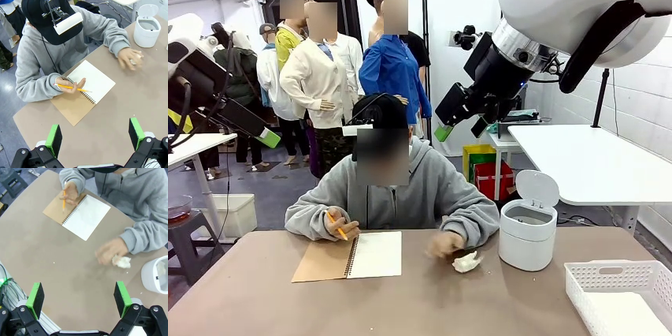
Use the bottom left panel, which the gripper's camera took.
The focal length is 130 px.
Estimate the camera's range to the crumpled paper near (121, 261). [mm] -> 492
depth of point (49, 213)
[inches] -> 24.2
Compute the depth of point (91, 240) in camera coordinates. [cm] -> 56.2
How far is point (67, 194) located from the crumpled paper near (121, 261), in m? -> 0.362
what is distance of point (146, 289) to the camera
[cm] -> 49.0
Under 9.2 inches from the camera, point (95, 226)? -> no
